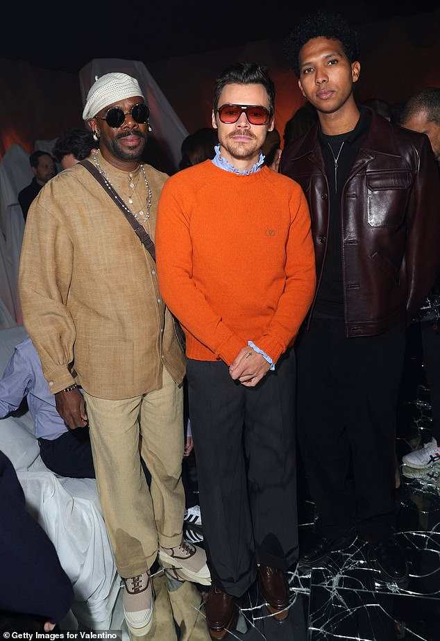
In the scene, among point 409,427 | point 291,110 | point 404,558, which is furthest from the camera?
point 291,110

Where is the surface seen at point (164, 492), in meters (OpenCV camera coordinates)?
(-0.23, 0.72, 2.27)

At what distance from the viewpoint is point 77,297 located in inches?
77.5

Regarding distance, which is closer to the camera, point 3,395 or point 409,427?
point 3,395

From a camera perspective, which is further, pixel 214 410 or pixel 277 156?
pixel 277 156

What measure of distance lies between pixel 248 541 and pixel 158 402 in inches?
24.7

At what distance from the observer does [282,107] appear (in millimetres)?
7414

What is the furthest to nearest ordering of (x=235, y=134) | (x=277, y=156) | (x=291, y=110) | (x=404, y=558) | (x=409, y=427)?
(x=291, y=110) → (x=409, y=427) → (x=277, y=156) → (x=404, y=558) → (x=235, y=134)

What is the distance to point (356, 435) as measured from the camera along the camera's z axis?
222 centimetres

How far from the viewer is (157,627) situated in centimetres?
211

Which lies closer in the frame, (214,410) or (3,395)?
(214,410)

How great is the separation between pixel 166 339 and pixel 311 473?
861mm

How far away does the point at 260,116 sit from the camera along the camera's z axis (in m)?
1.78

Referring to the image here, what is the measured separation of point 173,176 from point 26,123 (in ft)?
17.4

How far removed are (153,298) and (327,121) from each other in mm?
940

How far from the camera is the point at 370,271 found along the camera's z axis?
2014 millimetres

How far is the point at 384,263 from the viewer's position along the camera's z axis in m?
2.04

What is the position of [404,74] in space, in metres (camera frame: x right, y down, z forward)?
(2.39, -3.18, 7.02)

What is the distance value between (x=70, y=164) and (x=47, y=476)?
1546 millimetres

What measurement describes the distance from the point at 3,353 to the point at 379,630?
6.93 ft

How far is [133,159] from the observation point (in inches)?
78.3

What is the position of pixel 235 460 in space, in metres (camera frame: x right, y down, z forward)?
(0.06, 0.51, 1.98)

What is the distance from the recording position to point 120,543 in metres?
2.14
